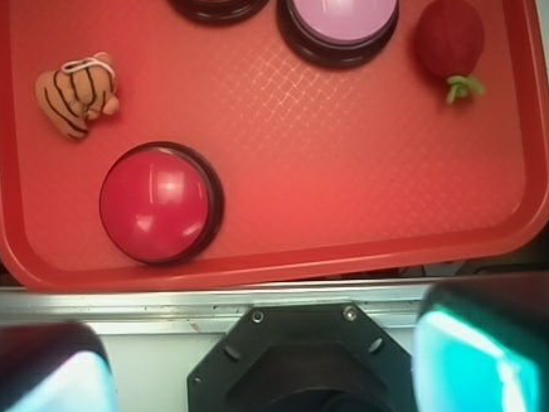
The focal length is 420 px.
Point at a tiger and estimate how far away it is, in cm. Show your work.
Location: (76, 97)
Edge pixels: (45, 113), (117, 83)
Apparent size = √((117 - 45)² + (113 - 83)²) = 78 px
Physical size ≈ 5.4 cm
Depth = focal length × physical size / apparent size = 420 × 5.4 / 78 = 29.1 cm
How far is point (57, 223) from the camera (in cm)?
29.8
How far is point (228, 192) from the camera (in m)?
0.301
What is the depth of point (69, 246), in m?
0.298
